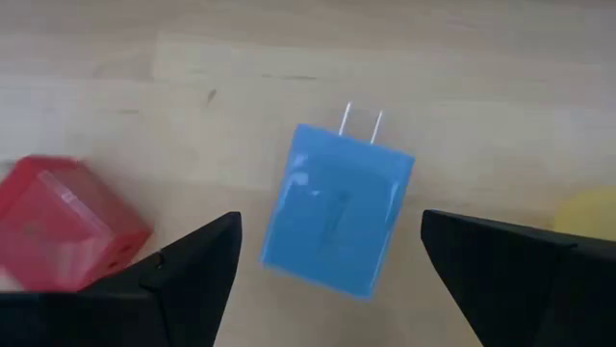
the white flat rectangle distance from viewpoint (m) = White flat rectangle not found
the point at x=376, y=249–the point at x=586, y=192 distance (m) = 0.094
